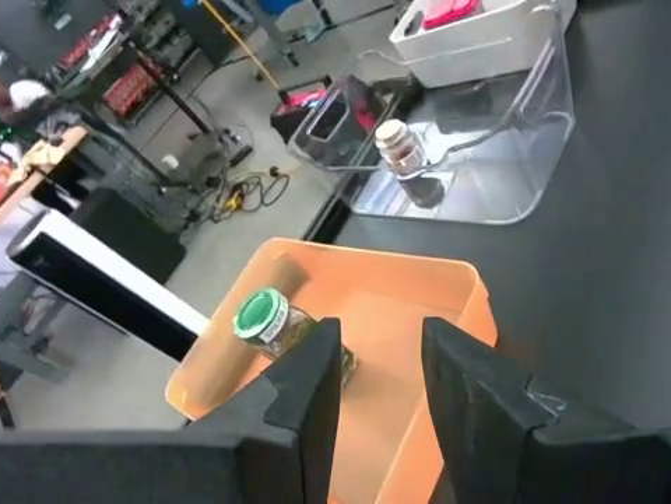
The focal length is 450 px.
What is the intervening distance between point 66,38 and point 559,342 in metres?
3.272

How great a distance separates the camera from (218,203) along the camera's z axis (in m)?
2.948

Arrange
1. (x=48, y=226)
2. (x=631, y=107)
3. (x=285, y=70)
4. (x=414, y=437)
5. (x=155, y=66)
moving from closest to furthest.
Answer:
(x=414, y=437) < (x=631, y=107) < (x=48, y=226) < (x=155, y=66) < (x=285, y=70)

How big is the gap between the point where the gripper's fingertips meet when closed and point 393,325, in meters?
0.296

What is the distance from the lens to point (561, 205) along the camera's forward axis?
14.92 inches

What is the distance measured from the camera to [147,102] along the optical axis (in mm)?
4507

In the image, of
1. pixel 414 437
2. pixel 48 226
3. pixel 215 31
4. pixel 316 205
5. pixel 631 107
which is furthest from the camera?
pixel 215 31

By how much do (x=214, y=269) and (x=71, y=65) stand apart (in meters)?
1.626

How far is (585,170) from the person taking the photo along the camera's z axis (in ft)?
1.271

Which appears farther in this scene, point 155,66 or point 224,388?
point 155,66

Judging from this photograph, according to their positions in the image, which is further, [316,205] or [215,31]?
[215,31]

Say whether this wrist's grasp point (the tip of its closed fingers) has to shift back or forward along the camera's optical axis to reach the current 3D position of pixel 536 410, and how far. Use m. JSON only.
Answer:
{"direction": "back", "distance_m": 0.047}

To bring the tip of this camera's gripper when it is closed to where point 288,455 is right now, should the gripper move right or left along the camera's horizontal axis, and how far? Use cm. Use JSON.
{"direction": "left", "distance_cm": 1.7}

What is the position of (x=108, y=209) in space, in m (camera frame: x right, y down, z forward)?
(-1.216, -0.227, 2.431)

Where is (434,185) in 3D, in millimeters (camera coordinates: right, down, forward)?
(105, -71, 484)

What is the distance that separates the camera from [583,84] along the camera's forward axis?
45.3 cm

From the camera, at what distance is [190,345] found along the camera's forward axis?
143.7cm

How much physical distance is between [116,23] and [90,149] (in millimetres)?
833

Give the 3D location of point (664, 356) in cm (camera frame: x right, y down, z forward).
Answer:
(19.9, 6.3, 26.8)

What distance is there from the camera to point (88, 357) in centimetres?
263.2

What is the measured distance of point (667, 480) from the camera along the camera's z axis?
36 mm

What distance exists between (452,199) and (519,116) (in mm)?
130

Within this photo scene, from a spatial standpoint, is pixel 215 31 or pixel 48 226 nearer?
pixel 48 226

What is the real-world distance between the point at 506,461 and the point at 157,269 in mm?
2776

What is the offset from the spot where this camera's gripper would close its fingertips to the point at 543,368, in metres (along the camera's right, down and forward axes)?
(0.130, 0.060, 0.196)

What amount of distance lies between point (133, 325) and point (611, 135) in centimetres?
130.0

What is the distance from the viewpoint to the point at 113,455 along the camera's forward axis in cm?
3.5
